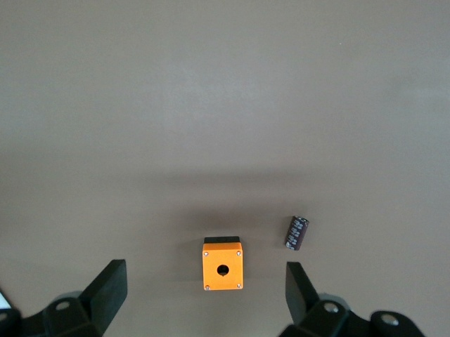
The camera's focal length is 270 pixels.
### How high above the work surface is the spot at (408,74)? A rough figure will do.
0mm

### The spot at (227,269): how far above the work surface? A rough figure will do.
48mm

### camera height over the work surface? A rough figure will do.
520mm

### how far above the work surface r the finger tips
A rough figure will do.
366mm

